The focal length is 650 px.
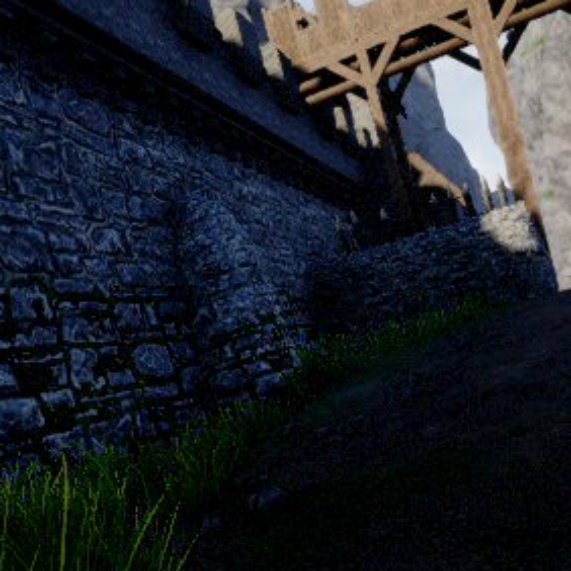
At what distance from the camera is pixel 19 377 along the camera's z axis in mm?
10095

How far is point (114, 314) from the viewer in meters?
12.6

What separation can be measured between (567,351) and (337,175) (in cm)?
1960

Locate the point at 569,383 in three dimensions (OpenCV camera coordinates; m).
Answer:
(3.36, 1.17, 7.17)

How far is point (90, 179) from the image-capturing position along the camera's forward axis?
43.6 ft

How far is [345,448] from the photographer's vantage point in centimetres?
761

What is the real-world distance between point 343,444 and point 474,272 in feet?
46.3

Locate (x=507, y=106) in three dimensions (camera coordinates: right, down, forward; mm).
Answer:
(7282, -5614, 21290)

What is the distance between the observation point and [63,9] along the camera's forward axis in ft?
43.9

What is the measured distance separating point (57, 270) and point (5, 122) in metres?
2.48

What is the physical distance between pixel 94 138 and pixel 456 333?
28.7ft

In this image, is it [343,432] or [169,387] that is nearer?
[343,432]

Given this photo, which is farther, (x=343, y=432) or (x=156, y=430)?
(x=156, y=430)

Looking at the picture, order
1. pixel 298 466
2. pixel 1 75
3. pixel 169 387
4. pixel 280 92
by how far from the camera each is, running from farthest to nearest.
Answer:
pixel 280 92 → pixel 169 387 → pixel 1 75 → pixel 298 466

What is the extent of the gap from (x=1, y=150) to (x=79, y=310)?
275cm

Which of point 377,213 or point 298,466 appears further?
point 377,213

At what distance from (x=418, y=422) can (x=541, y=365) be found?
2244 millimetres

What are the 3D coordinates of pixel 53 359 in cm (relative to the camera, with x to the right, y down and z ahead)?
(-363, 129, 1083)

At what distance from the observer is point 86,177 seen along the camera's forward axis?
13.2 meters

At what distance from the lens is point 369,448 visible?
23.8 feet

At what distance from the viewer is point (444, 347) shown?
13.4 metres

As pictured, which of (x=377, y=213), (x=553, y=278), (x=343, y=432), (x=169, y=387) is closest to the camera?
(x=343, y=432)

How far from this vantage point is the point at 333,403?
35.7 feet
